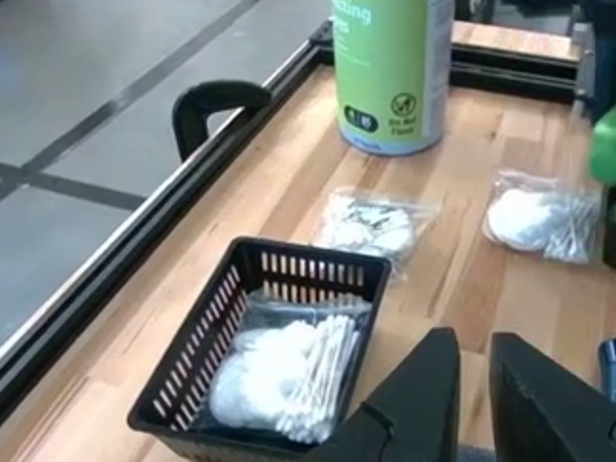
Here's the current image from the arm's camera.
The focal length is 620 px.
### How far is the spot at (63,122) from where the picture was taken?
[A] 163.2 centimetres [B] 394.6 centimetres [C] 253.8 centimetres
C

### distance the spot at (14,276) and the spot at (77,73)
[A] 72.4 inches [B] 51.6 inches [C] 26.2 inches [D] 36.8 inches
B

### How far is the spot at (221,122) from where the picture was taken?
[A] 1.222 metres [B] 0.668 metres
B

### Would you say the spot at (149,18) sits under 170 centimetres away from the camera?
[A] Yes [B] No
B

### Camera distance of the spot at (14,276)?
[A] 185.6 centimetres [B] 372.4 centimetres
A

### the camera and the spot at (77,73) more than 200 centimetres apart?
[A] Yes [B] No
A

